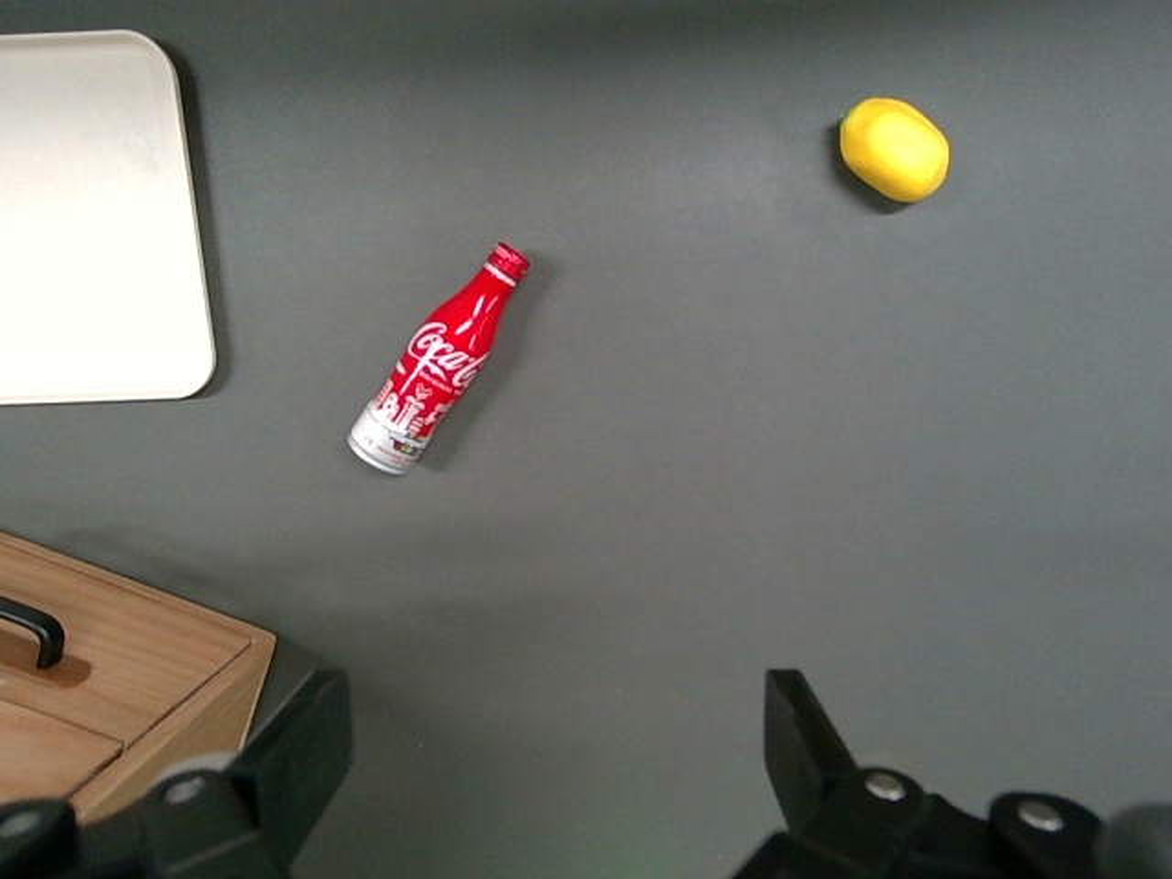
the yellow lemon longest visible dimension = 8 cm
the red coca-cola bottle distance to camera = 51 cm
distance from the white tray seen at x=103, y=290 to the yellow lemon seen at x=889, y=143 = 60 cm
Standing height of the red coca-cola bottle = 5 cm
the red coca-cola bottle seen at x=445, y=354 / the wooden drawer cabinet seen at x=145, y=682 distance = 31 cm
